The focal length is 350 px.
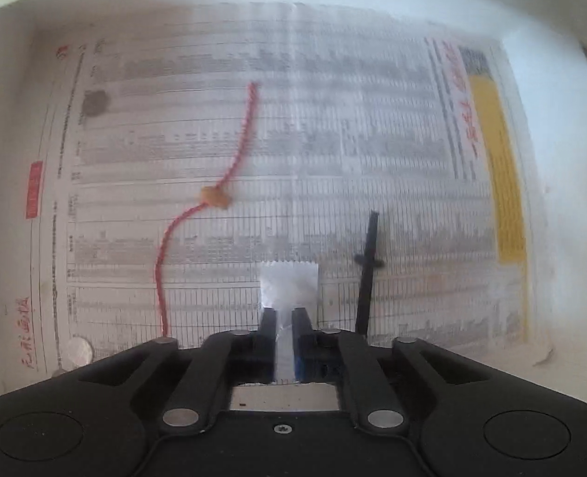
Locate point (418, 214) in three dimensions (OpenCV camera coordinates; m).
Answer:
(0.082, -0.016, 0.218)

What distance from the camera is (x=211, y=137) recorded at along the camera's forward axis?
207 millimetres

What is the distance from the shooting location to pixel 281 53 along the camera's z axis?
0.713 ft

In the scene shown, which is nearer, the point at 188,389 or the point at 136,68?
the point at 188,389

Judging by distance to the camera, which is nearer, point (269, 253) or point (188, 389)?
point (188, 389)

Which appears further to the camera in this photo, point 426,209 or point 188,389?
point 426,209

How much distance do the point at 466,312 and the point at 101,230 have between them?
246 millimetres

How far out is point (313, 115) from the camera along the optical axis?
8.49 inches

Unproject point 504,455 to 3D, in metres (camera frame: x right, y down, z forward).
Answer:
(0.039, 0.039, 0.045)

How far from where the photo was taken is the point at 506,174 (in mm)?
231

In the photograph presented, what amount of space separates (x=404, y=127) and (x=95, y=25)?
0.249 metres

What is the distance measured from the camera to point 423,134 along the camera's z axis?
0.734 ft

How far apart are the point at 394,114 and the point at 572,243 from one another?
0.172m

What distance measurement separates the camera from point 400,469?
0.156 feet

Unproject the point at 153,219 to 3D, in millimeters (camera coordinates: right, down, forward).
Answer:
(-84, -11, 197)

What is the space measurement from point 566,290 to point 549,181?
0.087 m

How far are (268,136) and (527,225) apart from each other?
0.207m

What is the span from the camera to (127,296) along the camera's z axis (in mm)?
189

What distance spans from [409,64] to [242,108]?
0.131m

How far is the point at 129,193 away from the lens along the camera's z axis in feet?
0.644

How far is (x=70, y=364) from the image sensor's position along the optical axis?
0.178 m
